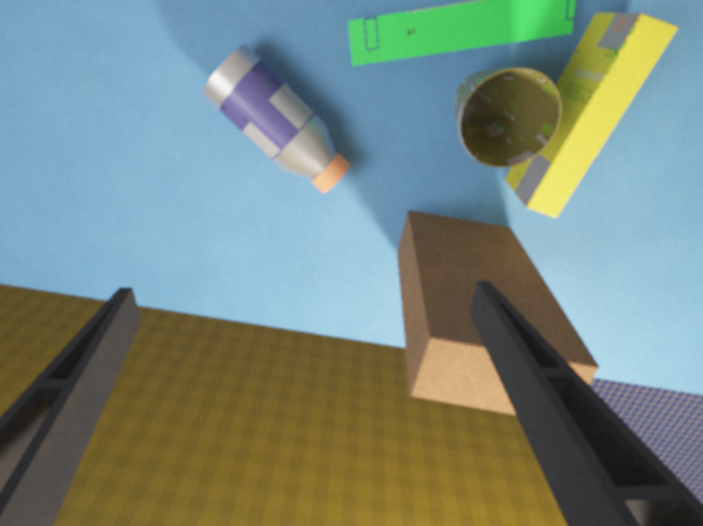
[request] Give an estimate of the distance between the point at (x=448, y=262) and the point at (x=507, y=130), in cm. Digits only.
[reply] 10.2
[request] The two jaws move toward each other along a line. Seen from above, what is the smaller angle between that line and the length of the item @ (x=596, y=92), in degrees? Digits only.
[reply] 73
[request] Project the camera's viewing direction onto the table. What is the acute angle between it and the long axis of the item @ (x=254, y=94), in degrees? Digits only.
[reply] 49
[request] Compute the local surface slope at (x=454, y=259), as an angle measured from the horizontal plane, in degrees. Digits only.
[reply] 90
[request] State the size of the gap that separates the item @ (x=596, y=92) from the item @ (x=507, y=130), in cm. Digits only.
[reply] 1.8
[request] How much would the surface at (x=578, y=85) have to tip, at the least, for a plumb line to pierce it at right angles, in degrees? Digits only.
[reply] 90
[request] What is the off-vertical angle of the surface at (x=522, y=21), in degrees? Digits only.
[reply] 90
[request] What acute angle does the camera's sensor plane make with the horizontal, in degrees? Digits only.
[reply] 30
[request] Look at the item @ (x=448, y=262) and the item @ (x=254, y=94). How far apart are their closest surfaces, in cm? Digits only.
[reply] 6.6
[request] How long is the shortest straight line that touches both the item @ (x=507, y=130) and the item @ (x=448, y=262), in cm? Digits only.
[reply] 6.7
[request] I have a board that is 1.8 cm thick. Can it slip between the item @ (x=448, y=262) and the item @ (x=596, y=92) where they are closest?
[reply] yes
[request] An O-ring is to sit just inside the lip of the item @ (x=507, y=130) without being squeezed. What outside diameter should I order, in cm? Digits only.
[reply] 5.5
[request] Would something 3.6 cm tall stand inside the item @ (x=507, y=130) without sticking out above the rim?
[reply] yes
